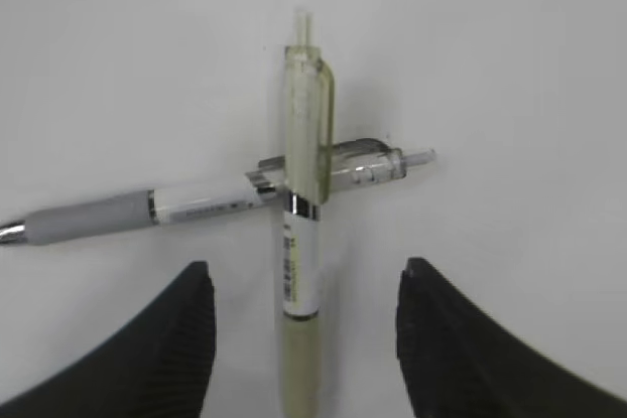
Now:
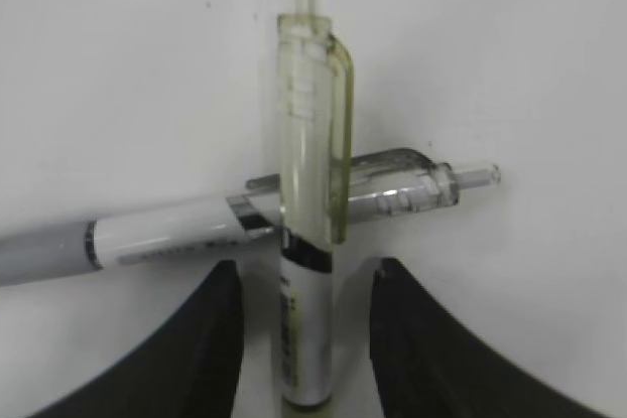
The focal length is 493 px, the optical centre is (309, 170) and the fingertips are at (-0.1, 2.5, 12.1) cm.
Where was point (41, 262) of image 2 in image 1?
[117, 217]
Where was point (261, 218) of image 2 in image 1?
[270, 186]
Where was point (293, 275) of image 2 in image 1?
[293, 222]
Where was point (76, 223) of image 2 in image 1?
[137, 193]
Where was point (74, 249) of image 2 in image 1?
[141, 208]
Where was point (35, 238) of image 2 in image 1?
[112, 201]
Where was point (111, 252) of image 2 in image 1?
[166, 210]
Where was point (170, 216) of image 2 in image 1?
[207, 185]
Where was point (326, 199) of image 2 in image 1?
[315, 172]
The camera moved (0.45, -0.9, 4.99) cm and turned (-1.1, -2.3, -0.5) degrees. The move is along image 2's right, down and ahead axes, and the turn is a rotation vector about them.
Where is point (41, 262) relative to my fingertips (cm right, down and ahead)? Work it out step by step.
Match in image 1: (117, 217)
Lens distortion: small
With the camera's turn undone = (117, 217) rotated by (1.1, 2.3, 0.5) degrees = (139, 205)
Shift in x = 139 - 41 = 98 px
Pixels from centre = 139 - 309 = -170 px
Depth = (focal length * move right - pixels from centre * move ahead) / shift = (493 * 0.45 - (-170) * 4.99) / 98 = (221.85 - (-848.3)) / 98 = 1070.15 / 98 = 10.9 cm
Right of the camera = (x - centre x) * depth / focal length = (41 - 309) * 10.9 / 493 = -5.9 cm
Down from the camera = (y - centre y) * depth / focal length = (262 - 170) * 10.9 / 493 = 2.0 cm
From the fingertips = (right, down, depth) - fingertips = (-5.9, 2.0, 10.9) - (-0.1, 2.5, 12.1) = (-5.8, -0.5, -1.2) cm
If I closed now, would that point be between the fingertips? no
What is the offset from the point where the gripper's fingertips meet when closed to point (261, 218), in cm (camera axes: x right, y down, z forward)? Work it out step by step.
Match in image 1: (270, 186)
Lens distortion: small
With the camera's turn undone = (270, 186) rotated by (1.1, 2.3, 0.5) degrees = (290, 176)
Shift in y = 176 - 218 = -42 px
Pixels from centre = 176 - 170 = 6 px
Depth = (focal length * move down - pixels from centre * move ahead) / shift = (493 * (-0.9) - 6 * 4.99) / (-42) = (-443.7 - 29.94) / (-42) = -473.64 / (-42) = 11.3 cm
Right of the camera = (x - centre x) * depth / focal length = (261 - 309) * 11.3 / 493 = -1.1 cm
Down from the camera = (y - centre y) * depth / focal length = (218 - 170) * 11.3 / 493 = 1.1 cm
From the fingertips = (right, down, depth) - fingertips = (-1.1, 1.1, 11.3) - (-0.1, 2.5, 12.1) = (-1.0, -1.4, -0.8) cm
If I closed now, would that point be between the fingertips? maybe
